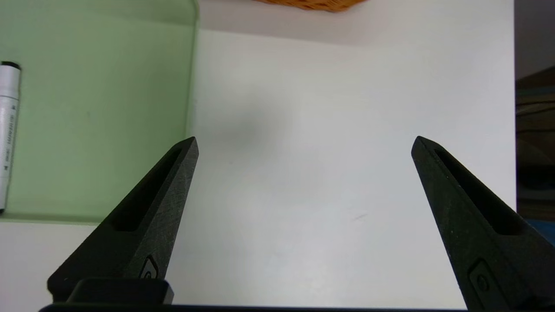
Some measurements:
Question: Compute the depth of the point at (530, 13) in camera coordinates. Use inches. Roughly is fine. Reply in plain English.
Answer: Its depth is about 26 inches.

Question: Ranking the point at (187, 166) and the point at (106, 139) by distance from the camera, which comes out farther? Reply in plain English.
Answer: The farther one is the point at (106, 139).

Question: Calculate the distance from the point at (530, 13) to the point at (265, 217). Use inches. Roughly is fine. Reply in plain English.
Answer: Somewhere around 31 inches.

Question: In this photo, does the point at (402, 78) lie less than 27 inches from the point the shot was taken from? Reply YES or NO.
Answer: YES.

